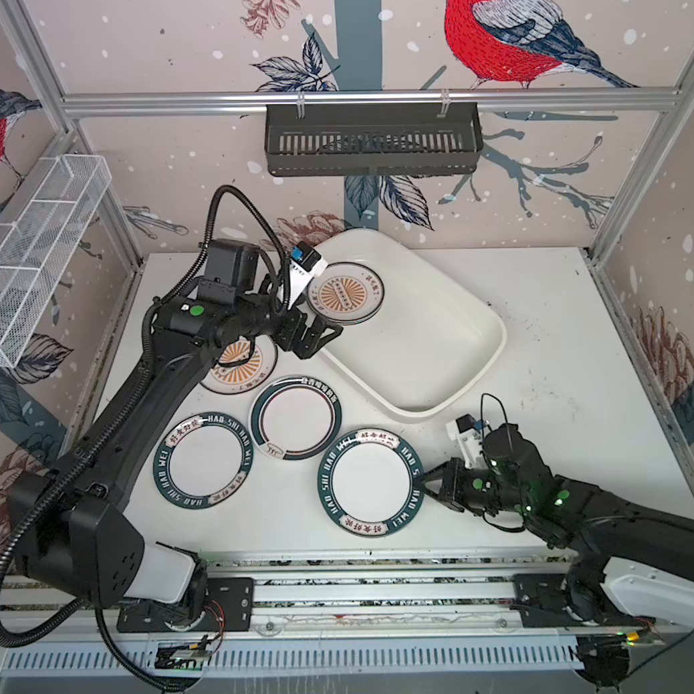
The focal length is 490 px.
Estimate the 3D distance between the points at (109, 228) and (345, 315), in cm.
60.9
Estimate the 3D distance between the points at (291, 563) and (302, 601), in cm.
6.3
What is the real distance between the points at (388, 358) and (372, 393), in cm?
14.5
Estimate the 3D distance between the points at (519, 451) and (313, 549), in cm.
38.9
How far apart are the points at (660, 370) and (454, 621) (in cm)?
68.1
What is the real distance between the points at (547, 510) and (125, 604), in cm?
64.2
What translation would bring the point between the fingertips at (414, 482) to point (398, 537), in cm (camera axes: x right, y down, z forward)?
-3.3, 6.9, -5.0
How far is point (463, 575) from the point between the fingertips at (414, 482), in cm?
15.9
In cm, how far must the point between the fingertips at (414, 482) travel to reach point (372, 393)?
16.7
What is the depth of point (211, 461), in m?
0.901
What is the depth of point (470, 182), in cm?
112.6
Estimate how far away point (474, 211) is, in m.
1.186
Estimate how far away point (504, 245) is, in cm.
126.2
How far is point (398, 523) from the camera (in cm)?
77.5
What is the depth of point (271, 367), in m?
1.009
